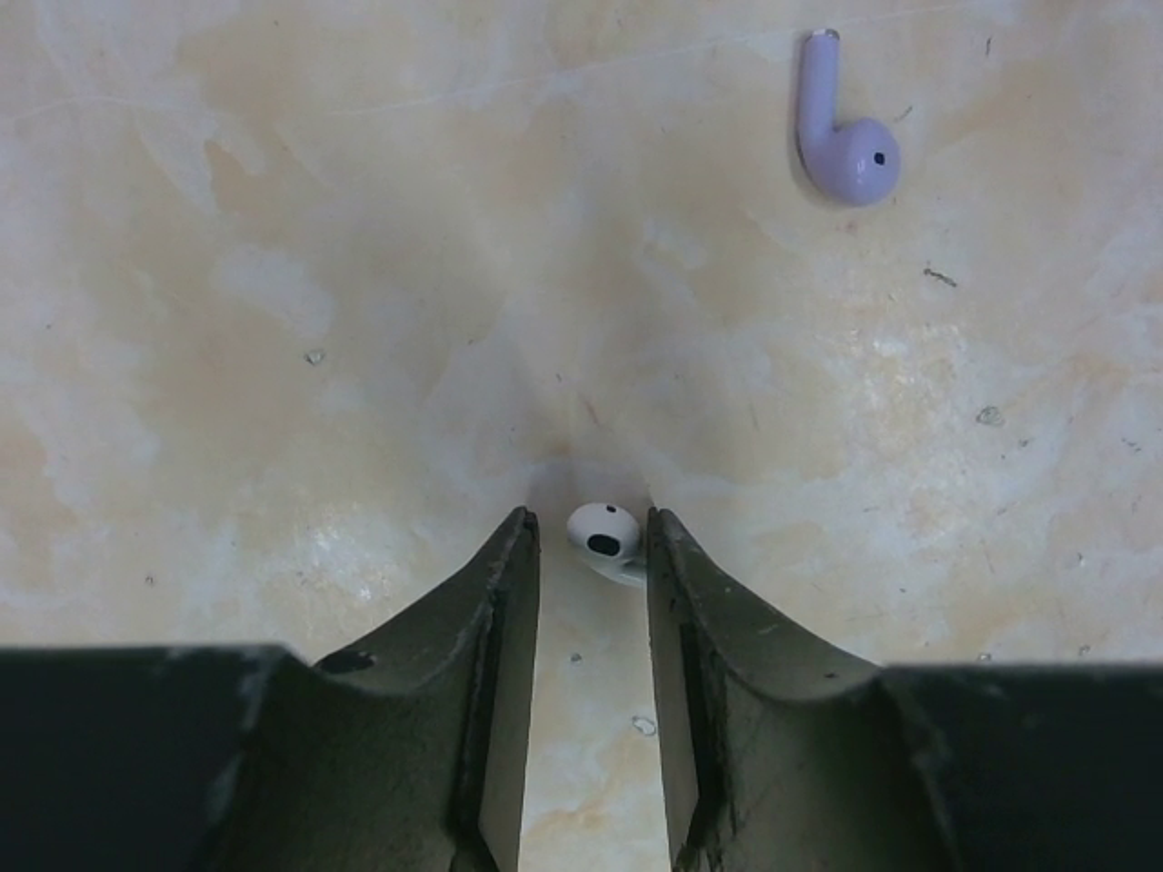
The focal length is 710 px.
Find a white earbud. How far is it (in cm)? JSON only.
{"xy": [604, 531], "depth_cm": 15.1}
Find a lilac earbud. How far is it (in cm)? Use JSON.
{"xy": [854, 158], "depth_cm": 13.0}
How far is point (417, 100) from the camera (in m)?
0.14
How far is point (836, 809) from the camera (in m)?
0.04
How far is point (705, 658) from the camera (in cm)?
7.7
